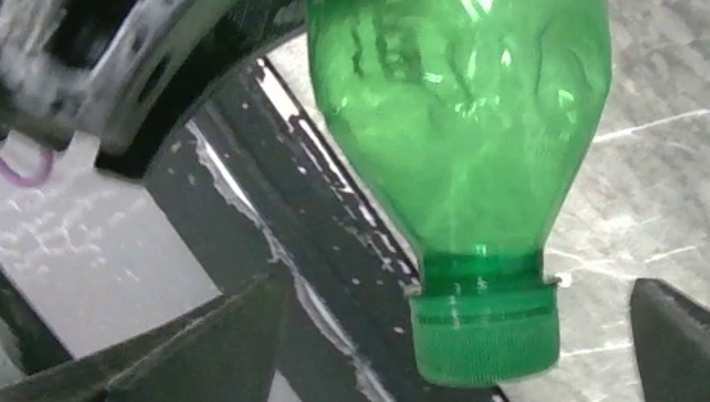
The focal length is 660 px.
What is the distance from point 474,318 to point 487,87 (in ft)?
0.150

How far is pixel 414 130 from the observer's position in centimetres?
13.0

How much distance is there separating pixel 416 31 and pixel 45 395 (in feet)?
0.270

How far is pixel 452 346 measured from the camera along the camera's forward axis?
0.132m

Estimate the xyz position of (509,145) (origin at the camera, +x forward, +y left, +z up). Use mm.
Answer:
(127, -30, 11)

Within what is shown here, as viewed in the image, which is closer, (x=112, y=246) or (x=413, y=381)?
(x=413, y=381)

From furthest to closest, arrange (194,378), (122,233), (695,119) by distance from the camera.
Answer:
1. (122,233)
2. (695,119)
3. (194,378)

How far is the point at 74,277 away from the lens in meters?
0.501

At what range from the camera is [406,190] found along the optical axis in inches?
5.33

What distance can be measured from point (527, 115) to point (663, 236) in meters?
0.279

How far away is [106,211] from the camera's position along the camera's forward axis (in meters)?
0.484

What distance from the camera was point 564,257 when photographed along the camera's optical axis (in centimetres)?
38.3

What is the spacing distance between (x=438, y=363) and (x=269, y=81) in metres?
0.325

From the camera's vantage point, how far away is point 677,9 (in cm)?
34.1

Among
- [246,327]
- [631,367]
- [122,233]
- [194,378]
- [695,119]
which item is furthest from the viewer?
[122,233]

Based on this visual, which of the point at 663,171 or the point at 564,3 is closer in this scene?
the point at 564,3

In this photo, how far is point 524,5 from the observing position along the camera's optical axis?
0.396 ft

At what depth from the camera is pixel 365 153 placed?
0.137 metres

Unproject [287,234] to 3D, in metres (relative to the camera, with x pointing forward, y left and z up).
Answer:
(0.440, 0.041, -0.022)

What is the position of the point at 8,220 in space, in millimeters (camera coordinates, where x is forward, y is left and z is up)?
(511, 235, -14)

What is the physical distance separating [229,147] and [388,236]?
0.117m

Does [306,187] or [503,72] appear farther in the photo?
[306,187]

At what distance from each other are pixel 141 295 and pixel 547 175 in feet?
1.328
